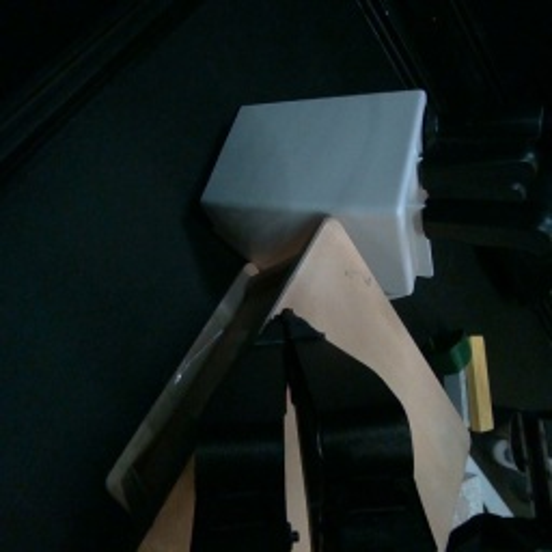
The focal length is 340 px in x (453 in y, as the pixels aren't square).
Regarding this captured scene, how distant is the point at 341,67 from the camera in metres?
0.341

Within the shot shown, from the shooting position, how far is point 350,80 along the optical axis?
0.345 meters

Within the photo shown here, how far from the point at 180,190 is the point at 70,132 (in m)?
0.072

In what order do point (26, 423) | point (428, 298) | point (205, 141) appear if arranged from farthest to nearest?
point (428, 298) > point (205, 141) > point (26, 423)

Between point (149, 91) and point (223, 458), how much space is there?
224 mm

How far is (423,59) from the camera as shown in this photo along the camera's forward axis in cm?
41.3

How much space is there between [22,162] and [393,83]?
0.353 metres

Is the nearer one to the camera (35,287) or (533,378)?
(35,287)

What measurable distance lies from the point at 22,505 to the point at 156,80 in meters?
0.214

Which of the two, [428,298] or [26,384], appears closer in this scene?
[26,384]

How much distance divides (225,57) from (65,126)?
0.127m

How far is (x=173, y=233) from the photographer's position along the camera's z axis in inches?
9.40

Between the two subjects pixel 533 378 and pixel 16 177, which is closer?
pixel 16 177

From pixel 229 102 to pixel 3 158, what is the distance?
0.153 m

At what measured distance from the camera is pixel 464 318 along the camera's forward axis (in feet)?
1.348

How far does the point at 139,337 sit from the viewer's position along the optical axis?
22.1 cm

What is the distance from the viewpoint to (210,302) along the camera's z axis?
0.814ft

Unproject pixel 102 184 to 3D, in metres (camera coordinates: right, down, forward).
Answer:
(-0.113, -0.046, 0.217)

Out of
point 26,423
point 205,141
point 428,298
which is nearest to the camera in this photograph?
point 26,423

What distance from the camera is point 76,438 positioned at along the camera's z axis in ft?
0.650

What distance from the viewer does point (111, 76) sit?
0.730ft

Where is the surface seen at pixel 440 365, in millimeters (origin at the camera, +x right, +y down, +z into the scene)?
(169, 67, 347)

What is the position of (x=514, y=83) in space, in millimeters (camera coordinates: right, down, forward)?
(365, -226, 515)
